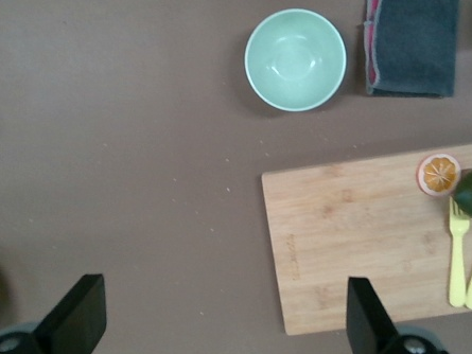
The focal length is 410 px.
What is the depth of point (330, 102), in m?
0.547
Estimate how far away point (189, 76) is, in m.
0.547
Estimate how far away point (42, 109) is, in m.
0.558
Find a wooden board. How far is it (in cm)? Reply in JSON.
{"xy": [359, 219], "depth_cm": 55.5}
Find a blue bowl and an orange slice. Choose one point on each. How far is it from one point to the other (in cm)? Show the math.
Blue bowl: at (295, 53), depth ≈ 52.4 cm
Orange slice: at (439, 172), depth ≈ 54.0 cm
Offset in the image plane ≈ 24.6 cm
Depth offset = 54.0 - 52.4 = 1.6 cm
Straight-line distance = √(offset in the image plane² + depth offset²) = √(24.6² + 1.6²) = 24.7 cm
